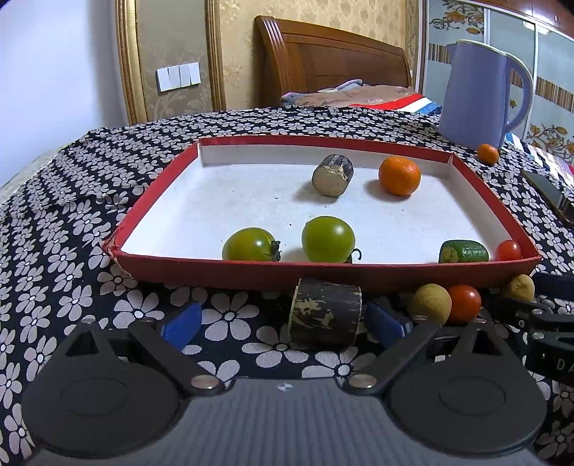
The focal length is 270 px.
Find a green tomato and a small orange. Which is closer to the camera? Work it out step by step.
Green tomato: at (327, 238), depth: about 16.7 cm
Small orange: at (399, 174), depth: about 23.8 cm
Comparison: 16.7 < 23.8
Closer to the camera: green tomato
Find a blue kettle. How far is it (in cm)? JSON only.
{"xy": [475, 107], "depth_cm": 38.4}
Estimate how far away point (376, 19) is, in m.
1.540
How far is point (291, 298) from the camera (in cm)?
16.3
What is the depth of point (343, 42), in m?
1.321
